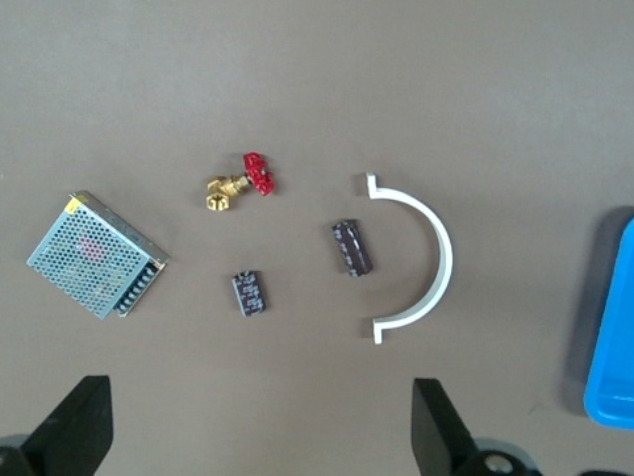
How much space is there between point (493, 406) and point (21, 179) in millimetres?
639

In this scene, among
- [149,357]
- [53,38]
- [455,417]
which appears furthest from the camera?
[149,357]

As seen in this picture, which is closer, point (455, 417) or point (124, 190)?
point (455, 417)

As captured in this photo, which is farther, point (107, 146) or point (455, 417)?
point (107, 146)

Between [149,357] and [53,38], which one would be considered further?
[149,357]

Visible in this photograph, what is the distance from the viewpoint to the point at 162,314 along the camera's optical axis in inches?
24.52

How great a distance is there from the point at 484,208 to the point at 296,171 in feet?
0.729

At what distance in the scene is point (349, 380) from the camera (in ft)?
2.113

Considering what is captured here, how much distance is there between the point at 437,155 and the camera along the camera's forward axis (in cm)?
58.5

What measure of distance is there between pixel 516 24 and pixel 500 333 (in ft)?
1.173

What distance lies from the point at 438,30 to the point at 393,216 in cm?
21.2

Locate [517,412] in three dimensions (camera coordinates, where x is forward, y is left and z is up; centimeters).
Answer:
(65.6, -24.9, -21.7)

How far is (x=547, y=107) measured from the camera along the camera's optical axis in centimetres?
57.5

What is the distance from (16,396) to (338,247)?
45.6 cm

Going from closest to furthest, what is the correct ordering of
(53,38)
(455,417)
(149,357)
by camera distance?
(455,417)
(53,38)
(149,357)

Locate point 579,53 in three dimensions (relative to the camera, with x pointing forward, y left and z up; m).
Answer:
(0.563, -0.289, 0.204)

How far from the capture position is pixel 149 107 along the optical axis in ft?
1.865

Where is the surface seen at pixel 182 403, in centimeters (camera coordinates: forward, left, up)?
(64.9, 17.2, -20.9)

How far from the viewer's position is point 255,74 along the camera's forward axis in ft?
1.845

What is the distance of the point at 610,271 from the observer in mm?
617

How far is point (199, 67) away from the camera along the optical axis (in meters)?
0.560

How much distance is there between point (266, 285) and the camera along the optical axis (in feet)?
2.022

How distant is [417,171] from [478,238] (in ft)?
0.353
